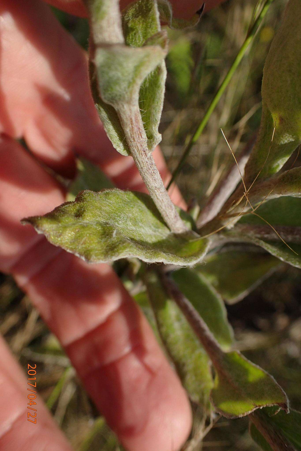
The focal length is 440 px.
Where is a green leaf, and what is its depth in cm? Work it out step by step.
Pixel: (118, 229)
Edges: (24, 220), (207, 244)
Span in pixels = √((207 − 24)² + (244 − 220)²) = 185 px
Actual span ≈ 4.3 cm
Distance = focal length × actual span / span in pixels = 440 × 4.3 / 185 = 10.2 cm
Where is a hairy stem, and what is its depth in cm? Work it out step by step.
Pixel: (148, 166)
Edges: (122, 106), (177, 232)
Span in pixels = √((177 − 122)² + (232 − 106)²) = 137 px
Actual span ≈ 3.2 cm
Distance = focal length × actual span / span in pixels = 440 × 3.2 / 137 = 10.3 cm
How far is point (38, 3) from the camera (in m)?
0.157
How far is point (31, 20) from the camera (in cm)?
15.5
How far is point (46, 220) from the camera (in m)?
0.092
